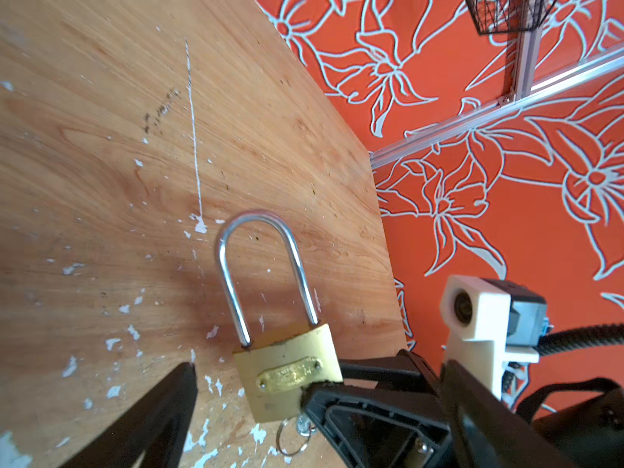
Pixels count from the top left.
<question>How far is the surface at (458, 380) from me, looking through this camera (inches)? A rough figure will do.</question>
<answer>Roughly 3 inches.</answer>
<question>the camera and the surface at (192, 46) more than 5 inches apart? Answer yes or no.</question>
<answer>yes</answer>
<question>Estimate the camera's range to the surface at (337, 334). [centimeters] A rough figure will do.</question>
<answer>Approximately 35 centimeters.</answer>
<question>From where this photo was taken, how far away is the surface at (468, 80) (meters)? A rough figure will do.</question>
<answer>Maybe 0.60 meters.</answer>
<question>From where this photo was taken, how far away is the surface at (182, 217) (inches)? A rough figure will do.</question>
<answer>Close to 8 inches.</answer>
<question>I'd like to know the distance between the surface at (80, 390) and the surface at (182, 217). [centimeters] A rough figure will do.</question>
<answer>Somewhere around 11 centimeters.</answer>
